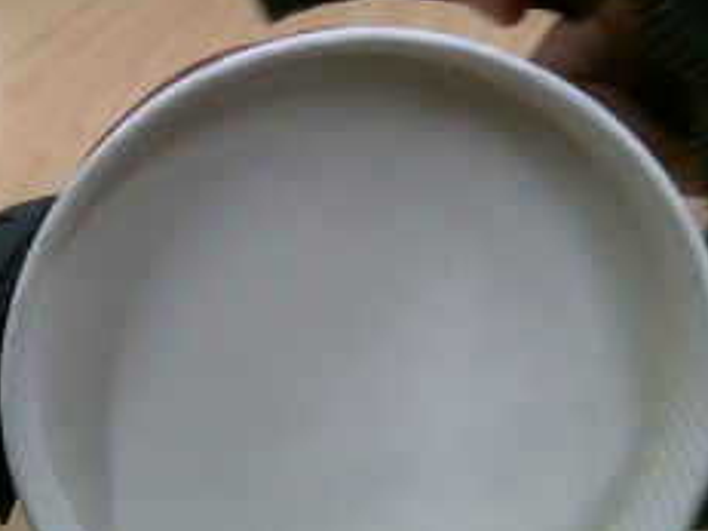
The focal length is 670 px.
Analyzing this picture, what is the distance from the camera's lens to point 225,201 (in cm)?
8.2

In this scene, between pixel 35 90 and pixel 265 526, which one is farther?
pixel 35 90

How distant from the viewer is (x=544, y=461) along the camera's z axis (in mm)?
87

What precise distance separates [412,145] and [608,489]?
47mm

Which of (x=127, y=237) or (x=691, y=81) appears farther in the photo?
(x=691, y=81)

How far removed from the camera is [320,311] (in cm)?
8.5

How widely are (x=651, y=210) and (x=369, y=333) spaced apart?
0.035 meters

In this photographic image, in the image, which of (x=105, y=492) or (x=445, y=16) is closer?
(x=105, y=492)

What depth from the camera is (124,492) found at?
0.081 meters

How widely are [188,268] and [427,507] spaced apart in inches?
1.66

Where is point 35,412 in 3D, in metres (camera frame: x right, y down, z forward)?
(-0.038, 0.018, 0.075)

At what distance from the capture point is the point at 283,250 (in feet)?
0.275

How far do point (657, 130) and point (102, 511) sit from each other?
14.4 centimetres

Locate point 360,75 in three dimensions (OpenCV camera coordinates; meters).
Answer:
(0.001, -0.023, 0.080)

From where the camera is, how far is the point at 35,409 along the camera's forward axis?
76 mm

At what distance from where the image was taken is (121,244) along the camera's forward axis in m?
0.080

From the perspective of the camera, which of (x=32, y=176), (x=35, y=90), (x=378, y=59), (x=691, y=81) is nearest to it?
(x=378, y=59)

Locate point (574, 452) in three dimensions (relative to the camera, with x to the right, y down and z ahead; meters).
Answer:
(0.026, 0.022, 0.087)

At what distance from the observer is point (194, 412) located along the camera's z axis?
8.4cm

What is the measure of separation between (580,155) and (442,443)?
0.039 meters

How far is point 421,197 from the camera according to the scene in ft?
0.279

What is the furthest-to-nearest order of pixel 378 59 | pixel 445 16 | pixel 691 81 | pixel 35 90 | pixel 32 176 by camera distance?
pixel 445 16 → pixel 35 90 → pixel 32 176 → pixel 691 81 → pixel 378 59
